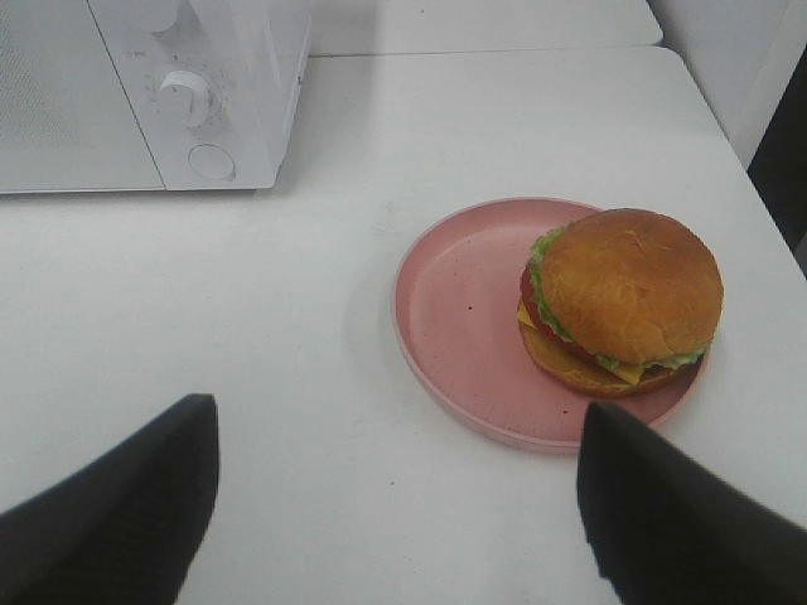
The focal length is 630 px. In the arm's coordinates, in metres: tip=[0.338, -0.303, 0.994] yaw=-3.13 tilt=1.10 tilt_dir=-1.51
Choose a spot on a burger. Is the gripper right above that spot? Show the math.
Burger: at (624, 300)
Where the gripper would land: below the picture
Offset right in the picture ~ 0.107 m
Offset up in the picture ~ 0.153 m
Picture right, in the arm's axes = (cos(yaw), sin(yaw)) = (cos(-3.13), sin(-3.13)) = (-1.000, -0.012)
Picture up, in the arm's axes = (-sin(yaw), cos(yaw)) = (0.012, -1.000)
Move = offset right * picture right + offset up * picture up = 0.107 * (-1.000, -0.012) + 0.153 * (0.012, -1.000) = (-0.105, -0.154) m
Goal = tip + move = (0.338, -0.303) + (-0.105, -0.154) = (0.233, -0.457) m
Length of the move = sqrt((-0.105)**2 + (-0.154)**2) = 0.186 m
Lined up (within 0.02 m)? 0.186 >= 0.02, so no
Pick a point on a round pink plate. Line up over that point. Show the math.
Round pink plate: at (460, 315)
Where the gripper would land: below the picture
Offset right in the picture ~ 0.025 m
Offset up in the picture ~ 0.208 m
Picture right, in the arm's axes = (cos(yaw), sin(yaw)) = (cos(-3.13), sin(-3.13)) = (-1.000, -0.012)
Picture up, in the arm's axes = (-sin(yaw), cos(yaw)) = (0.012, -1.000)
Move = offset right * picture right + offset up * picture up = 0.025 * (-1.000, -0.012) + 0.208 * (0.012, -1.000) = (-0.023, -0.208) m
Goal = tip + move = (0.338, -0.303) + (-0.023, -0.208) = (0.315, -0.511) m
Length of the move = sqrt((-0.023)**2 + (-0.208)**2) = 0.209 m
Lined up before moving (within 0.02 m)? 0.209 >= 0.02, so no
